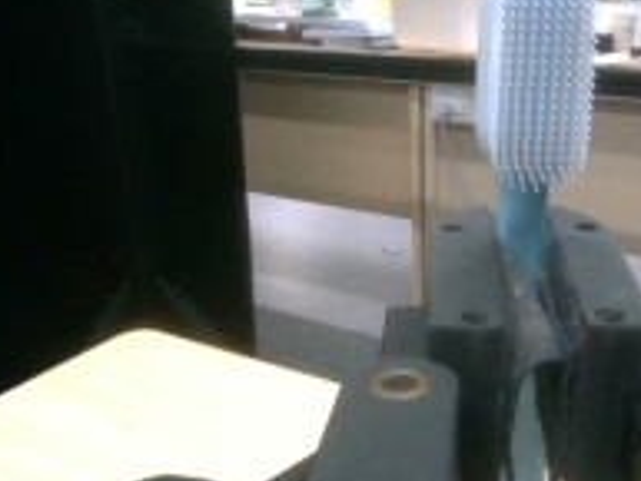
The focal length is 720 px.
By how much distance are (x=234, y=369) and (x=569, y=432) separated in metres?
0.52

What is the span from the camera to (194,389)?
569 millimetres

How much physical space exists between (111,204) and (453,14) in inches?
31.29

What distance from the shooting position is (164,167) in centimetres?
148.3

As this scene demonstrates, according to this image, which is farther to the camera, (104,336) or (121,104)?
(104,336)

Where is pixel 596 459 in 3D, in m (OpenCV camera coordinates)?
(0.032, 0.025, 0.079)

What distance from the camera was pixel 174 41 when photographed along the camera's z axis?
4.483 feet

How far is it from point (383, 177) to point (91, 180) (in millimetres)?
628

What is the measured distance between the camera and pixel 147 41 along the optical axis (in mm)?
1394

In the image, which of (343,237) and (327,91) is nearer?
(327,91)

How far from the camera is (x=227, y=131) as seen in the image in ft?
4.53

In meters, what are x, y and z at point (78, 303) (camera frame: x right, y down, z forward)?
(-0.471, 0.124, 1.548)

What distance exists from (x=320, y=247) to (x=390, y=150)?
34.11 inches

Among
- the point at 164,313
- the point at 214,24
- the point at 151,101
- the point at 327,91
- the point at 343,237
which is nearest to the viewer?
the point at 214,24

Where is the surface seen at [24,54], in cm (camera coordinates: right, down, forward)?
(-51.4, -33.2, 137.8)

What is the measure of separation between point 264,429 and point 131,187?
1.03 metres

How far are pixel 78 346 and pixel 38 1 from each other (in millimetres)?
667

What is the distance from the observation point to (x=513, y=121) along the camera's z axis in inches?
3.48

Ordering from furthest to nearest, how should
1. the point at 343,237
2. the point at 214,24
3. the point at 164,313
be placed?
the point at 343,237 > the point at 164,313 > the point at 214,24

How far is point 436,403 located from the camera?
70 mm

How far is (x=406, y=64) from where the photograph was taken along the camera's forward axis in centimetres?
115.0

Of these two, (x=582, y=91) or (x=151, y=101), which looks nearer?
(x=582, y=91)

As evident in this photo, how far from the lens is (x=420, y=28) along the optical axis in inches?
61.15
